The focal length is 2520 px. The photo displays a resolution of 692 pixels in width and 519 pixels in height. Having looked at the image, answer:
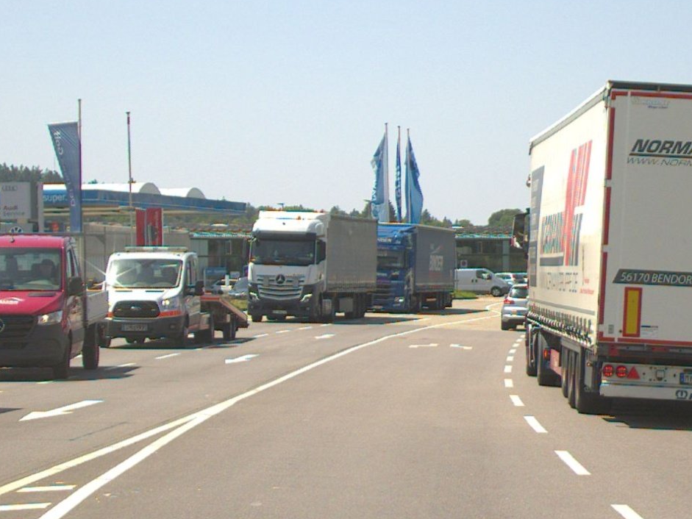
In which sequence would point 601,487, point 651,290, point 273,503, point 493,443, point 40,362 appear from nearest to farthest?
point 273,503
point 601,487
point 493,443
point 651,290
point 40,362

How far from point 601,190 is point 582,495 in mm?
12405

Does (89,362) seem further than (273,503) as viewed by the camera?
Yes

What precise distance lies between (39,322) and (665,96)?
14.6 meters

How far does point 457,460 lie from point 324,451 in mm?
1540

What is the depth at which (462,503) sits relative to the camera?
725 inches

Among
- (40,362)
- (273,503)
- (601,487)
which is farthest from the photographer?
(40,362)

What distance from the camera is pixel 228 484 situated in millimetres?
19652

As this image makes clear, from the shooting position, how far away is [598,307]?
31.3m

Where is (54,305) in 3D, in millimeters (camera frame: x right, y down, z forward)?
(-4581, 714, 39754)

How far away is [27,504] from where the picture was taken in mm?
17426

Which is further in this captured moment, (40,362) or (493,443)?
(40,362)

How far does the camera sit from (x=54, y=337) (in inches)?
1559

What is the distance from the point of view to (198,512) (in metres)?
17.5

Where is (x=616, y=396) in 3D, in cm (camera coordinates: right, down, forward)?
(329, 166, 3057)

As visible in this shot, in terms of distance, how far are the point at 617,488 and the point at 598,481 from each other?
94 cm

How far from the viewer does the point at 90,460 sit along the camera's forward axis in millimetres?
21772

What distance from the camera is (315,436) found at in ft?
85.9

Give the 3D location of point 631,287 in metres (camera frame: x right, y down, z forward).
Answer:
(3.20, 0.31, 28.13)

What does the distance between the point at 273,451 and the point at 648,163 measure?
6657 mm

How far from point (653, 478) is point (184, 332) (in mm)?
36492

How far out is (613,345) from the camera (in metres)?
28.9

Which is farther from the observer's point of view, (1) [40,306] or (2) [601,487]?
(1) [40,306]
